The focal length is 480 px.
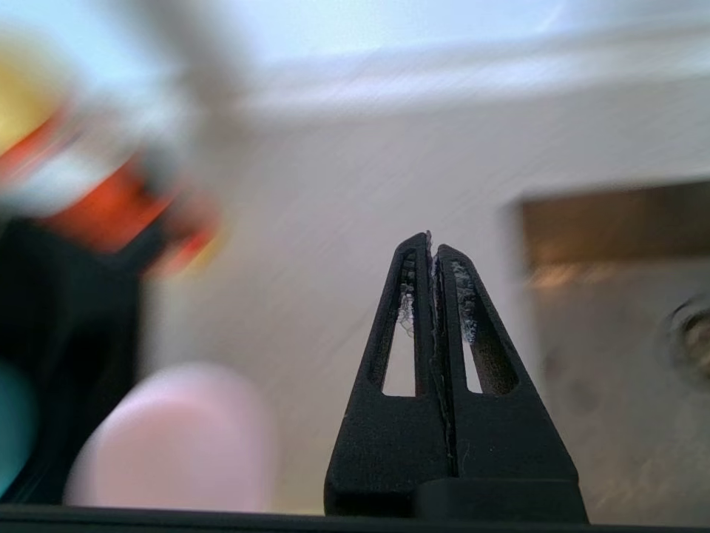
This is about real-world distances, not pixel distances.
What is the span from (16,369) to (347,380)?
26.2cm

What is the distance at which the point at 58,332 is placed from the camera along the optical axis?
1.298ft

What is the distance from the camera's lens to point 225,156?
430mm

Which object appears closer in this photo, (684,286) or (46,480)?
(46,480)

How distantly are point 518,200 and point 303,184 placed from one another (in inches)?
7.15

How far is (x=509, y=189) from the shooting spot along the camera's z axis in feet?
1.29

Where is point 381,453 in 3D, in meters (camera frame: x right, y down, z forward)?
(0.004, 0.029, 0.075)

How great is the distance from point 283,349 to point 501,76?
29.1cm

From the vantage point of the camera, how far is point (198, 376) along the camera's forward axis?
12.76 inches

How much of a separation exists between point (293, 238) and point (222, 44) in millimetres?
155

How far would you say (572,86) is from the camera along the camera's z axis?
1.353 ft

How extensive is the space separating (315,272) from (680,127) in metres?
0.33

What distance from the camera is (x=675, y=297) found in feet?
1.80

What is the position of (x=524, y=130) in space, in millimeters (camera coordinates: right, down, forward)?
(149, -118, 408)

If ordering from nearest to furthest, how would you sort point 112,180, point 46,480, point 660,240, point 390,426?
point 390,426
point 112,180
point 46,480
point 660,240

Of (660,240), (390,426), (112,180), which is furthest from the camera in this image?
(660,240)

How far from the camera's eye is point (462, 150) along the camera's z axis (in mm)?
409

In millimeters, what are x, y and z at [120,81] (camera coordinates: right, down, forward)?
(-187, -148, 396)

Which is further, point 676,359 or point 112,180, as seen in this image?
point 676,359

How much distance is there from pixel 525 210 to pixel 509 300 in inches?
3.11

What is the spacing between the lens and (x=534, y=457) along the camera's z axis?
7.2 cm

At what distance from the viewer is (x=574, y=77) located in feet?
1.32

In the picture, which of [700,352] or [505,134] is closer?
[505,134]
